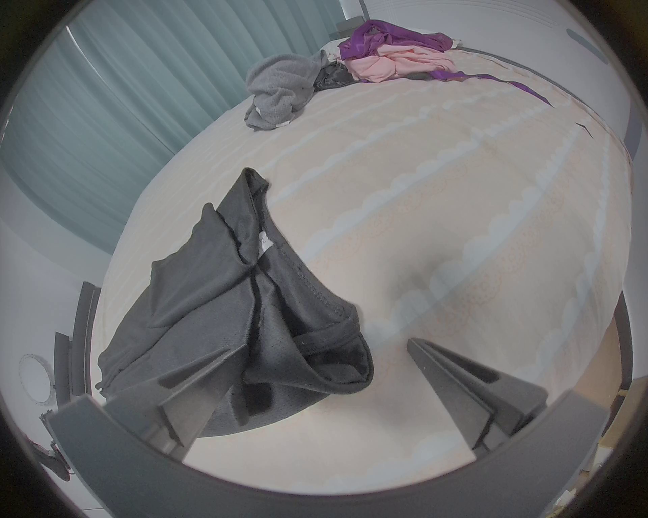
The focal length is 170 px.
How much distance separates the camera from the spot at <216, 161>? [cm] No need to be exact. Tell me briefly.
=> 31 cm, roughly.
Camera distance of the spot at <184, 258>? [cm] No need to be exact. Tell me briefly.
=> It's 17 cm away.
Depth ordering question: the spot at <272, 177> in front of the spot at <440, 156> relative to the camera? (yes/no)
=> no
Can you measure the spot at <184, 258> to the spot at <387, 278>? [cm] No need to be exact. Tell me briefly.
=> ~21 cm
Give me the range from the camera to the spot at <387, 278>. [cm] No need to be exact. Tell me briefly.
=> It's roughly 10 cm from the lens.
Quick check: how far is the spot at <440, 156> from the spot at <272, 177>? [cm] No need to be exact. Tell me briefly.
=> I'd say 18 cm.
